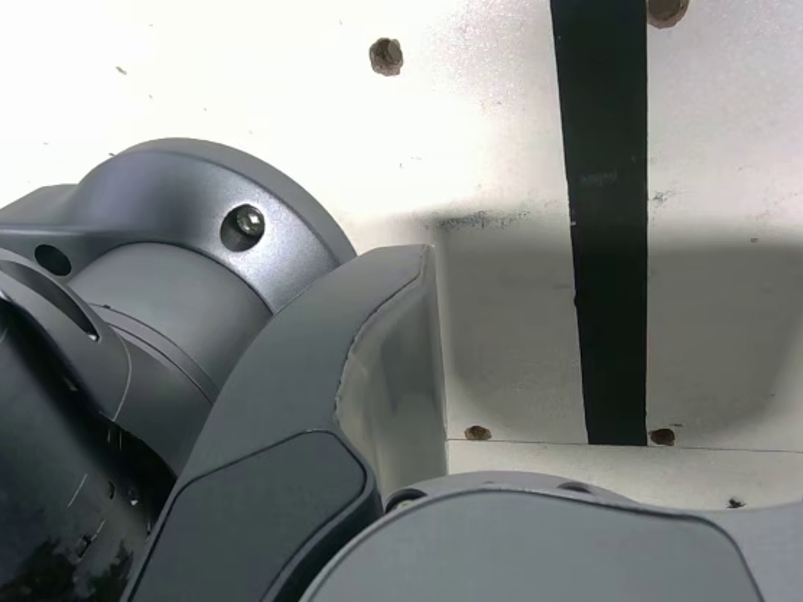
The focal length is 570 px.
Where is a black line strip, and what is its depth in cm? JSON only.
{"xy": [597, 2], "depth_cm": 12.2}
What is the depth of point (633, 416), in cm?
19.0
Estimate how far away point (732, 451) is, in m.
0.190
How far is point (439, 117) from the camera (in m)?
0.145
